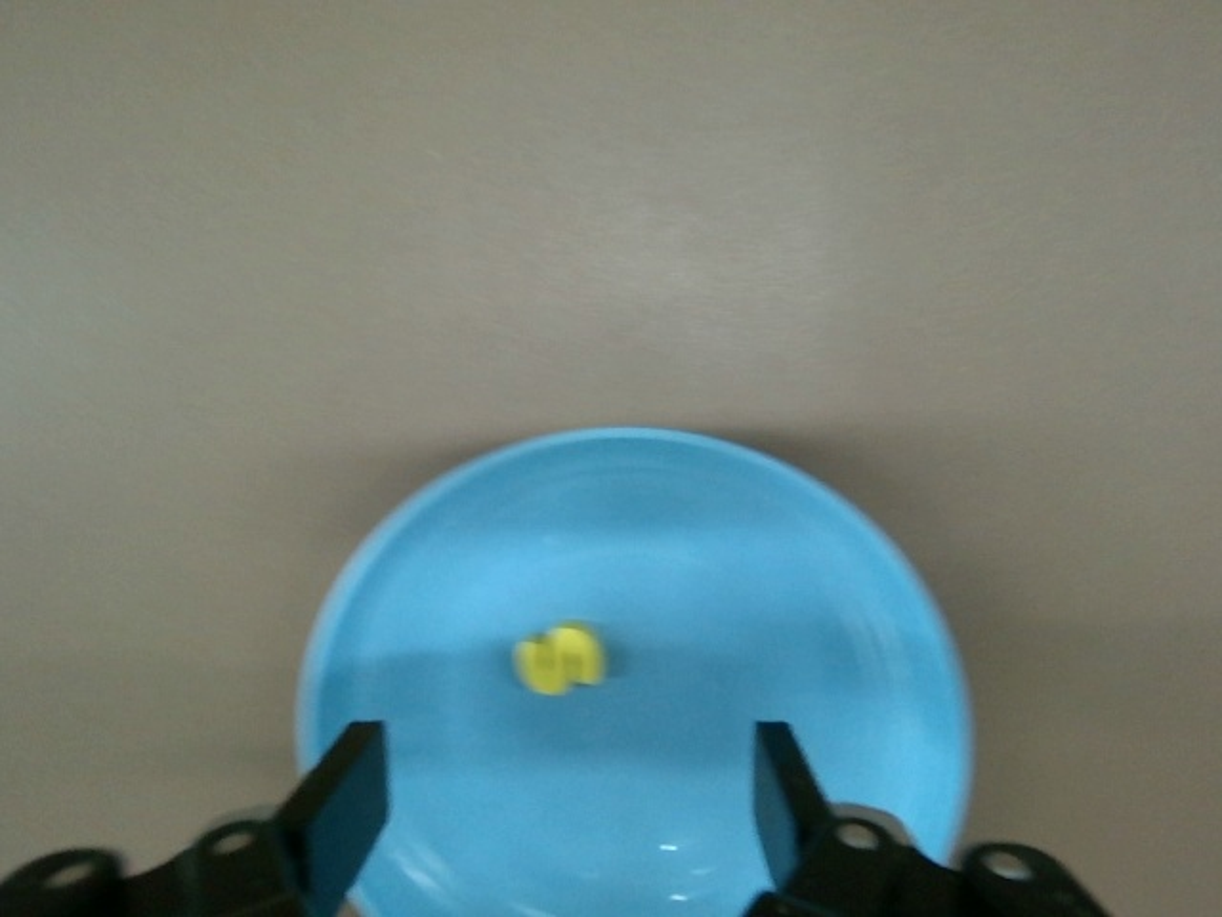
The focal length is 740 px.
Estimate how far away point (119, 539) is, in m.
0.25
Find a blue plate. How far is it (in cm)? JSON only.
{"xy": [745, 600], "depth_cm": 22.9}
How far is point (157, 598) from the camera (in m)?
0.25
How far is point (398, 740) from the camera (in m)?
0.24
